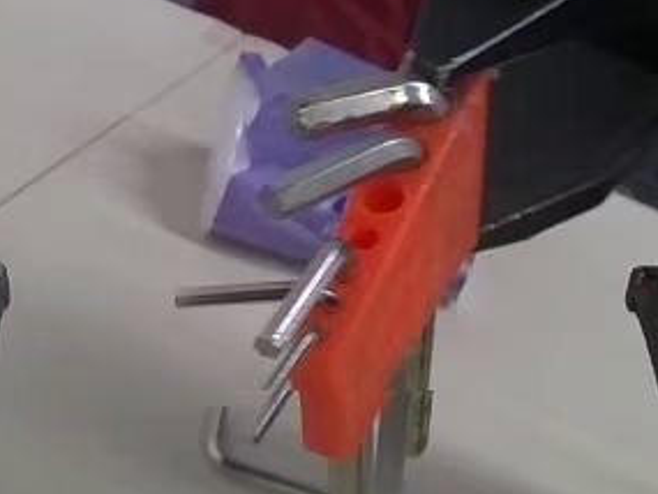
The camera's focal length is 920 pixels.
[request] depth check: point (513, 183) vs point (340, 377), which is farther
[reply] point (513, 183)
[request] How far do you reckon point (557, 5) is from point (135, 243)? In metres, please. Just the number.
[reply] 0.273
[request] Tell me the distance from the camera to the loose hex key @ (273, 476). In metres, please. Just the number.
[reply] 0.264
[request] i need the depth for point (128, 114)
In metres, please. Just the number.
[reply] 0.449
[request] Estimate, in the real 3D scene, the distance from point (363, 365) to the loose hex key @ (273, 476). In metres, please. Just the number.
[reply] 0.184
